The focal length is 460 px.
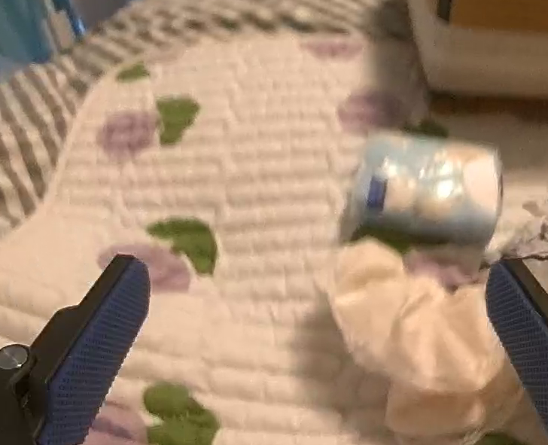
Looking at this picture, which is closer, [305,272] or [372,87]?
[305,272]

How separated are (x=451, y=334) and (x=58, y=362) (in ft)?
0.434

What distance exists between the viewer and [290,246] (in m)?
0.242

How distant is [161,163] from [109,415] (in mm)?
158

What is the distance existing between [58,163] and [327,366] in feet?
0.709

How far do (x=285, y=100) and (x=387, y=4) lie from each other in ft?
0.526

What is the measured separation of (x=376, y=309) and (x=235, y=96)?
18.9 centimetres

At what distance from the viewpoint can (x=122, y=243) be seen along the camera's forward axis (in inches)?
9.82

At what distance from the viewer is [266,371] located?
0.198 meters

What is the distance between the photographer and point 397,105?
0.287 meters

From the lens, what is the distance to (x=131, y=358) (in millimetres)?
191

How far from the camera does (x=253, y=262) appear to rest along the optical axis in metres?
0.241

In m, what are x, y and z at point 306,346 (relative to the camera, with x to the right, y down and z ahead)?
(0.014, 0.057, 0.207)

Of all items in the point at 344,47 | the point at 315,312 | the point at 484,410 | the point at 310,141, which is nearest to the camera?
the point at 484,410

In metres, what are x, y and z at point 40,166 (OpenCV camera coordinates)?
(-0.160, -0.032, 0.288)

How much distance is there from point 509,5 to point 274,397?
0.227m

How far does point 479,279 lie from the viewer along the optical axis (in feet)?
0.685

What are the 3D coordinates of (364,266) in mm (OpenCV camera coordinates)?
(36, 18, 185)

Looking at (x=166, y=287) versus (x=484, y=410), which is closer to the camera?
(x=484, y=410)

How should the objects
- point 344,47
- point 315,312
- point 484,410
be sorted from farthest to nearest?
1. point 344,47
2. point 315,312
3. point 484,410

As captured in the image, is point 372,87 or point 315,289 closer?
point 315,289

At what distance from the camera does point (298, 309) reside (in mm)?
221

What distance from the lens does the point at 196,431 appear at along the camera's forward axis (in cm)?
17.6
